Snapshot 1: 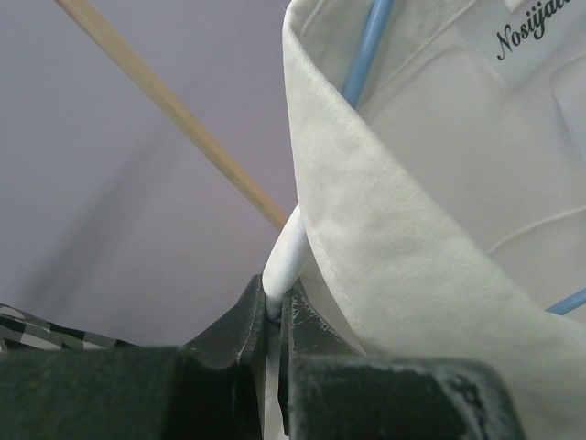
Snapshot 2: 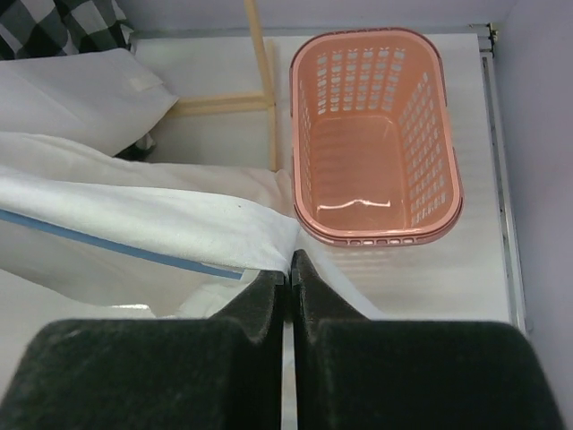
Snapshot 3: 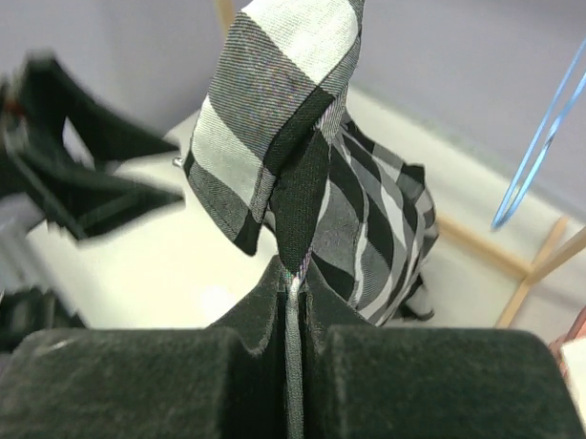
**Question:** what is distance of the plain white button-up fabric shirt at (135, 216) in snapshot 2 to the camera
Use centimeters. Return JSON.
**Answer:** {"value_cm": 14.7}

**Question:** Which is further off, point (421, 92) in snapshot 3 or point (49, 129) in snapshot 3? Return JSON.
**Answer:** {"value": "point (421, 92) in snapshot 3"}

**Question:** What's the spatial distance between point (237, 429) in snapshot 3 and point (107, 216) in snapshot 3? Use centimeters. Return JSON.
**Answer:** {"value_cm": 28.0}

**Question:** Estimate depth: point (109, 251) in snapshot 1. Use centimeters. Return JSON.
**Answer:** {"value_cm": 57.3}

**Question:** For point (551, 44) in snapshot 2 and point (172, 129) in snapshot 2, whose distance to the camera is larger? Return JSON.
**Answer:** {"value": "point (172, 129) in snapshot 2"}

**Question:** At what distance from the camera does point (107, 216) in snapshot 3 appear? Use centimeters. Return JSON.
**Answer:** {"value_cm": 28.4}

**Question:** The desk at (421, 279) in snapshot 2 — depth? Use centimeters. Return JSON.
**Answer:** {"value_cm": 54.8}

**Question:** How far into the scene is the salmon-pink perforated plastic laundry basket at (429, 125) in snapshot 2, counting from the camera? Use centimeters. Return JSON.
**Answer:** {"value_cm": 48.1}

